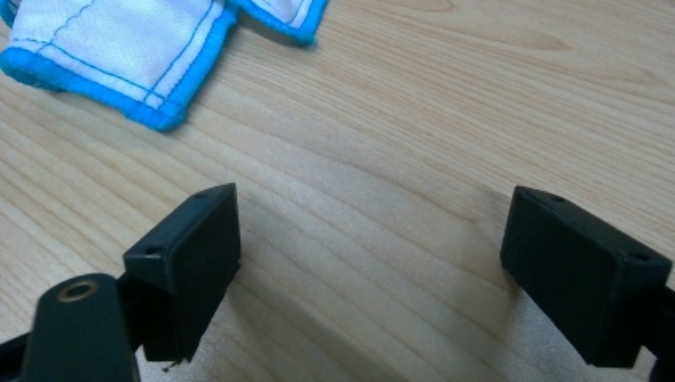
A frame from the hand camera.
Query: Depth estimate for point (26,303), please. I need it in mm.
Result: 96 mm
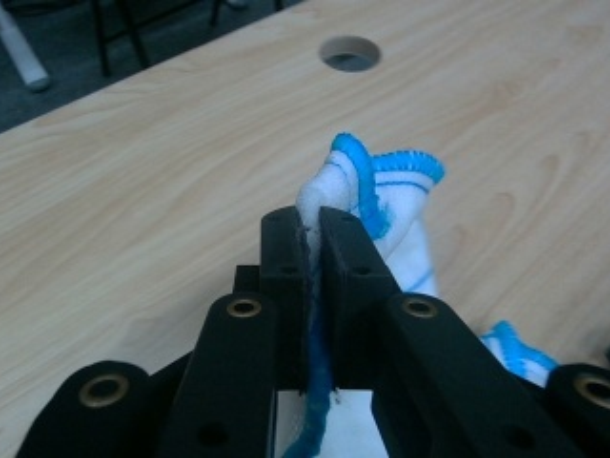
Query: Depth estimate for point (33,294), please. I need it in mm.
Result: 210 mm
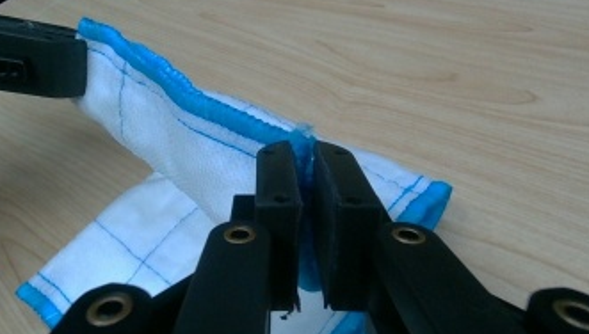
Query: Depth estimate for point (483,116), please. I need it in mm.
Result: 216 mm
